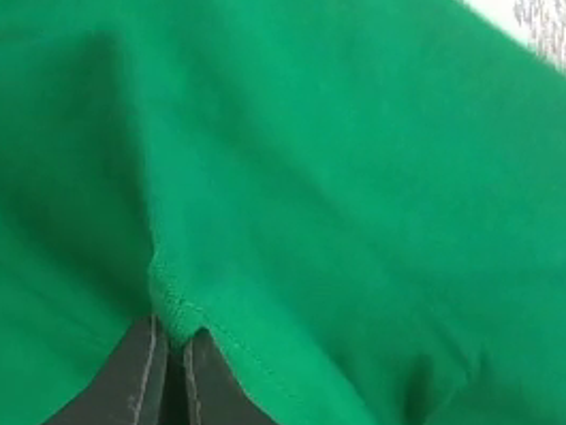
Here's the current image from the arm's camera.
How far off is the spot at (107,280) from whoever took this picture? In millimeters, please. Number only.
232
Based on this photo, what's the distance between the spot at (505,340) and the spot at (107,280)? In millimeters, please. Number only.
153
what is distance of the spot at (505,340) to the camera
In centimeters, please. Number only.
31.1
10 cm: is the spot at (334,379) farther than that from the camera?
Yes
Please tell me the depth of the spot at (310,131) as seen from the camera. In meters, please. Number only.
0.261
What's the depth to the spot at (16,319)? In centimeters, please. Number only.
22.7
